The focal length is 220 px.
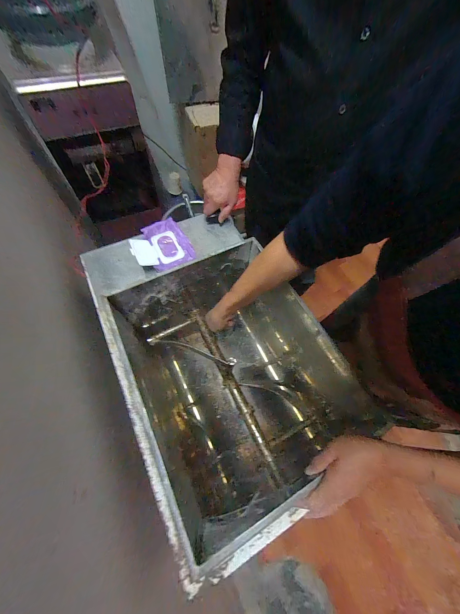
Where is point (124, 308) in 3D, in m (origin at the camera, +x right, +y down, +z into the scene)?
(-0.248, 0.003, 0.520)

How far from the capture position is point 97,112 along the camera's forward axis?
0.669 m

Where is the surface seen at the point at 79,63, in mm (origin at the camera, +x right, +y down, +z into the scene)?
(-424, -686, 626)

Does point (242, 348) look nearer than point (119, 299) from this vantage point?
No

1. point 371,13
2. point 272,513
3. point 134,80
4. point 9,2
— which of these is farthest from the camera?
point 134,80

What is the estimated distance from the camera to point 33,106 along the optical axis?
0.620 m

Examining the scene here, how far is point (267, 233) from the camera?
665mm

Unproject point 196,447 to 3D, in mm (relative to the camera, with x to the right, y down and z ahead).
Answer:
(-100, 423, 668)

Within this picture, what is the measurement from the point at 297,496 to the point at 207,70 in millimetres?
1180

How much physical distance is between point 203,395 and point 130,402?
0.379 meters

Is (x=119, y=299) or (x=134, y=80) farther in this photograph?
(x=134, y=80)

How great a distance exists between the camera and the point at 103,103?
66.2cm

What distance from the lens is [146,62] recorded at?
0.757 meters

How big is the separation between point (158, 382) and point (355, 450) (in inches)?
23.63

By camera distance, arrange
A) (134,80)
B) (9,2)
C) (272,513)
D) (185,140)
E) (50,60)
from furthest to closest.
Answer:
(185,140) > (134,80) > (50,60) > (9,2) > (272,513)

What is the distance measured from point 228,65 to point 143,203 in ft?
2.335

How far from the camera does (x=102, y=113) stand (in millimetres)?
677

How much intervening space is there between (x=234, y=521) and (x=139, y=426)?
0.727ft

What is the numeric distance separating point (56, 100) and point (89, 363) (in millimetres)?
823

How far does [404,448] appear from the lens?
32.2 centimetres

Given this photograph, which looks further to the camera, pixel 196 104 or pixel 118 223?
pixel 118 223

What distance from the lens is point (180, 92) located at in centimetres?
82.5

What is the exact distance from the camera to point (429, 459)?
0.303m
